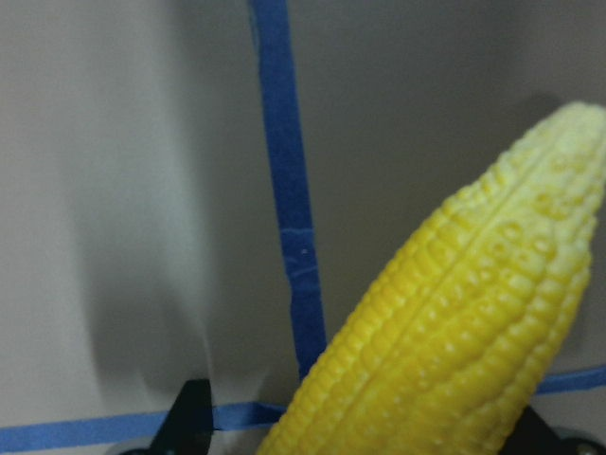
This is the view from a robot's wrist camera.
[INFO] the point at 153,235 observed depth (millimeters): 131
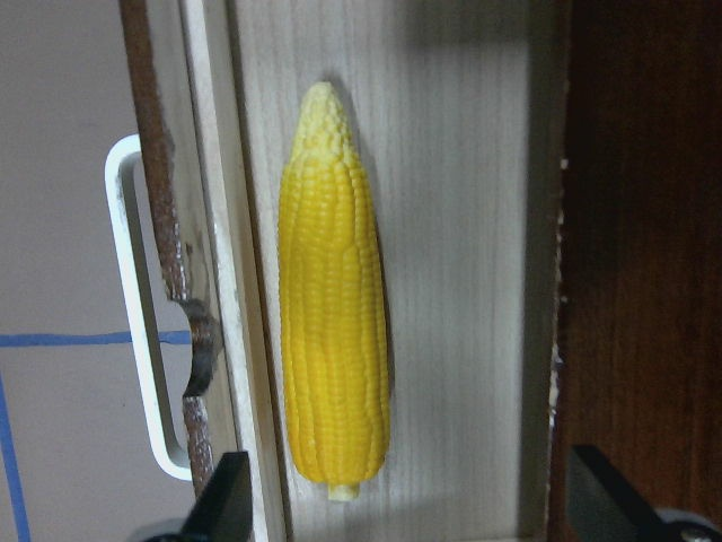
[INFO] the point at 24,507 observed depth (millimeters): 427
